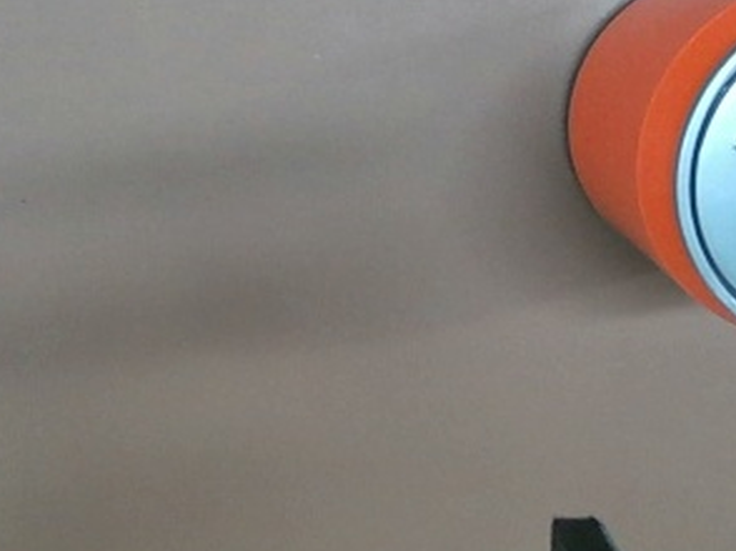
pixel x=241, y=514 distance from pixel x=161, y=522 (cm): 5.8
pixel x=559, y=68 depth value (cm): 61.3
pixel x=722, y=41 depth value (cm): 43.0
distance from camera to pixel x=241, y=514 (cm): 70.6
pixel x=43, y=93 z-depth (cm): 61.8
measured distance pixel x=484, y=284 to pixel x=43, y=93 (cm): 31.7
